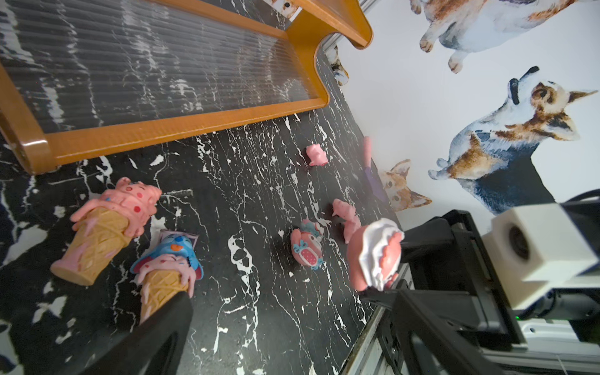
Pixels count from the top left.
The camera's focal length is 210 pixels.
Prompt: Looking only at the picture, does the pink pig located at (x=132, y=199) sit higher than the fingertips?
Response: Yes

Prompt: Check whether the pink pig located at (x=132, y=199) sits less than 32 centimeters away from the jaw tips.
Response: Yes

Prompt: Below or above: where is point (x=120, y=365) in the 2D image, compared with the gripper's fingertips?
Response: Below

